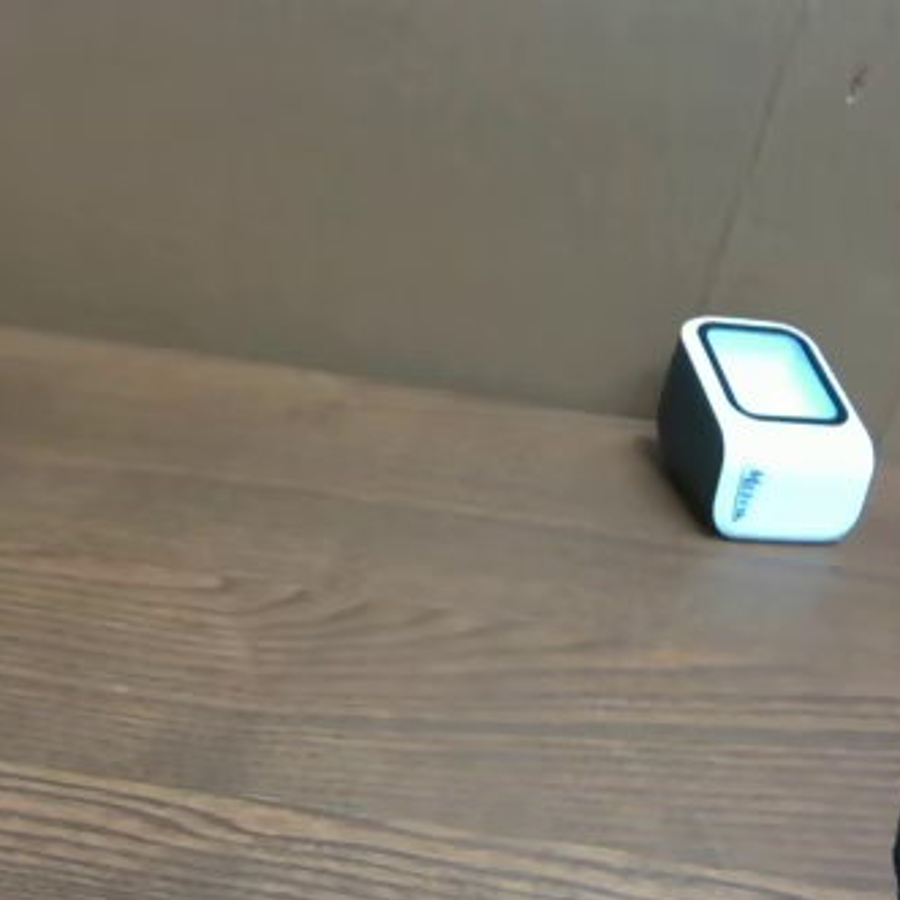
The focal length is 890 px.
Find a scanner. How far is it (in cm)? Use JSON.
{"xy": [768, 430], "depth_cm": 47.0}
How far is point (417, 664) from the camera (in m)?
0.370
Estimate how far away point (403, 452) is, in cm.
53.2
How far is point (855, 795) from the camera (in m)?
0.333
